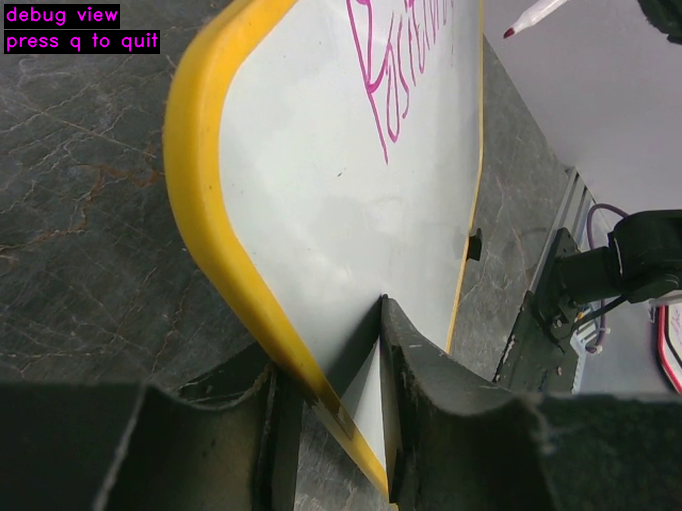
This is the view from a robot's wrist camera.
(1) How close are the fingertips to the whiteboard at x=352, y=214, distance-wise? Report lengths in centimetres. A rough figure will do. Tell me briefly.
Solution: From the fingertips, the distance to the whiteboard at x=352, y=214 comes to 5 cm.
